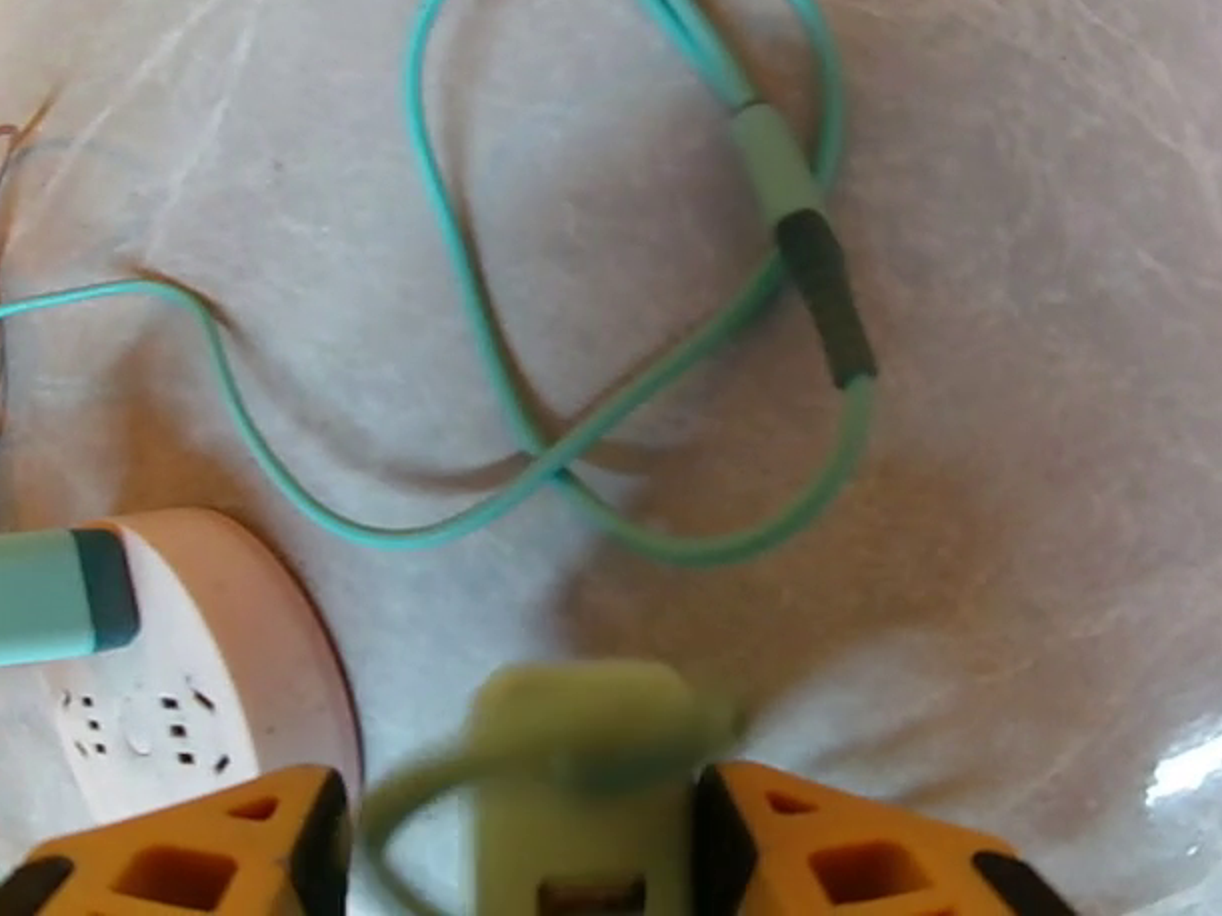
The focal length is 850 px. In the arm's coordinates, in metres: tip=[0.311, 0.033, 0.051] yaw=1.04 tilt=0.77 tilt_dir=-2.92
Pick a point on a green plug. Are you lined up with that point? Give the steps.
Green plug: pixel (589, 751)
Spot straight below the gripper: (534, 773)
Error right in the image ≈ 0.007 m
Error up in the image ≈ 0.004 m
Image right, in the arm's axes = (cos(yaw), sin(yaw)) = (cos(1.04), sin(1.04)) = (0.506, 0.862)
Image up, in the arm's axes = (-sin(yaw), cos(yaw)) = (-0.862, 0.506)
Move = error right × image right + error up × image up = 0.007 × (0.506, 0.862) + 0.004 × (-0.862, 0.506) = (0.000, 0.008) m
New position = tip + move = (0.311, 0.033) + (0.000, 0.008) = (0.311, 0.041) m
Length of the move = √(0.000² + 0.008²) = 0.008 m
Lined up (within 0.02 m)? 0.008 < 0.02, so yes
